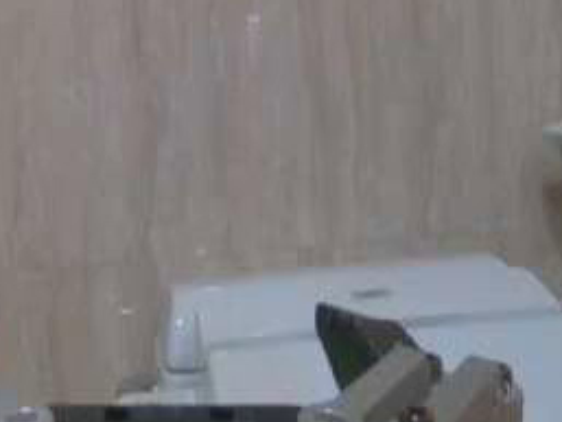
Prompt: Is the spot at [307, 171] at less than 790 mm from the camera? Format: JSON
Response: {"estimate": false}

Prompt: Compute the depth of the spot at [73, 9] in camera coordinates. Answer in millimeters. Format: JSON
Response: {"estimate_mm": 884}

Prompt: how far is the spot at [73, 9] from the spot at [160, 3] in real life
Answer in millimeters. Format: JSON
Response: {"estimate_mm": 117}

